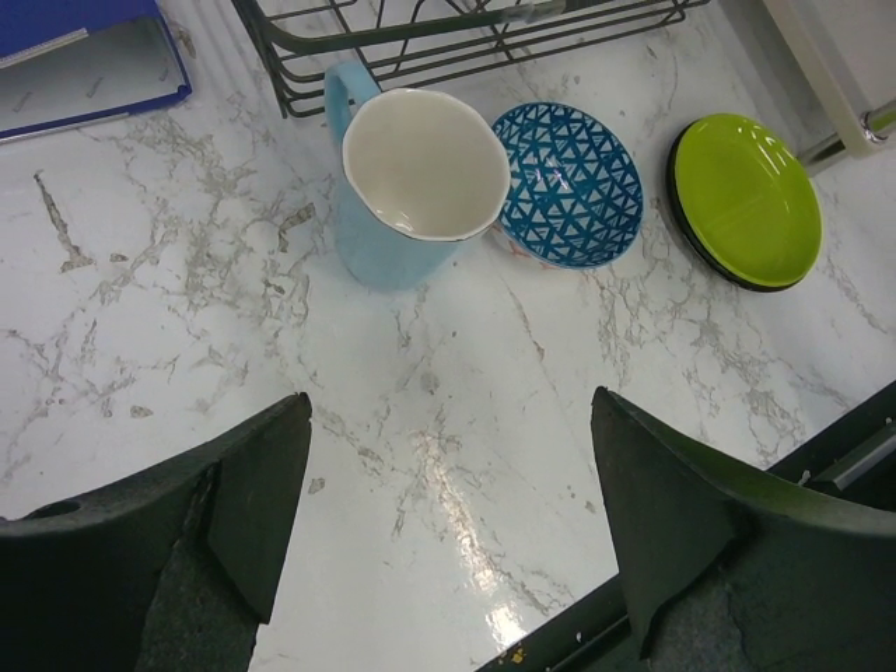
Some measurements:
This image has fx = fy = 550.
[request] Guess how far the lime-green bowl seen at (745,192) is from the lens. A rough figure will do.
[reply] 47 cm
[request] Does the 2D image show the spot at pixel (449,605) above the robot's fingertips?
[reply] No
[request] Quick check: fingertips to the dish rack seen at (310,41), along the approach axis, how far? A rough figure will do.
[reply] 19 cm
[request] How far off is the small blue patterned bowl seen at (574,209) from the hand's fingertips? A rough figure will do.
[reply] 29 cm
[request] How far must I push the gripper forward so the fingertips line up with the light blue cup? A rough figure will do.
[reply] 18 cm
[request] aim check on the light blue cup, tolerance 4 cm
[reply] No
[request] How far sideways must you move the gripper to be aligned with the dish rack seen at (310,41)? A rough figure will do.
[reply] Left by 7 cm
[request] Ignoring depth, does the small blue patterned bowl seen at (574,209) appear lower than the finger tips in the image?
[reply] No
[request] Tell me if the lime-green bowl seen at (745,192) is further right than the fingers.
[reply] Yes
